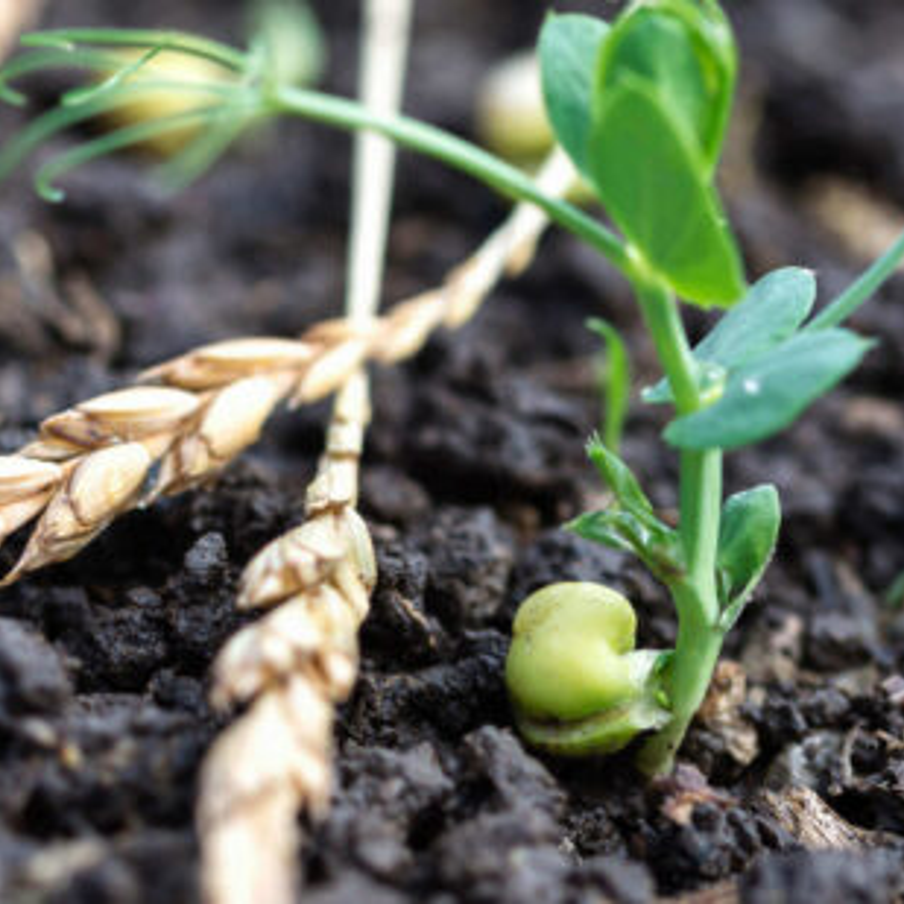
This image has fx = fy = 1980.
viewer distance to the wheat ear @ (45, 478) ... 0.12 m
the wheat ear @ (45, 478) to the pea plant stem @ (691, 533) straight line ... 0.04 m
